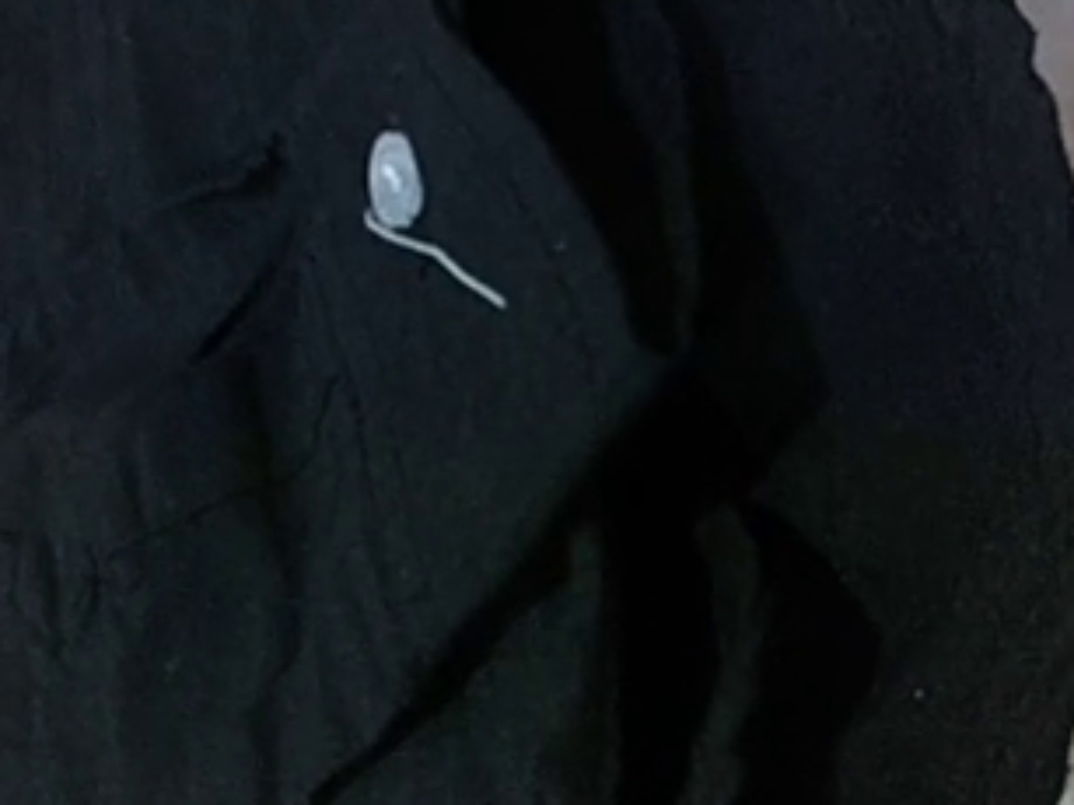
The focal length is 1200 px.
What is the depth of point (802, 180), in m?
0.139
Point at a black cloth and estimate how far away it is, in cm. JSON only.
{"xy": [358, 757], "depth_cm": 17.5}
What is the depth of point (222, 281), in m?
0.199
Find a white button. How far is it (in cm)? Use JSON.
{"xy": [397, 176], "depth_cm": 16.6}
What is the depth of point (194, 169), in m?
0.207
